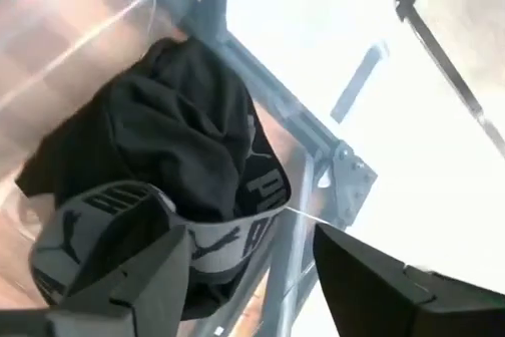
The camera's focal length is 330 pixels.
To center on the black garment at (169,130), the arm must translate left.
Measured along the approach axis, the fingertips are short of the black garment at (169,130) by 8.6 cm.
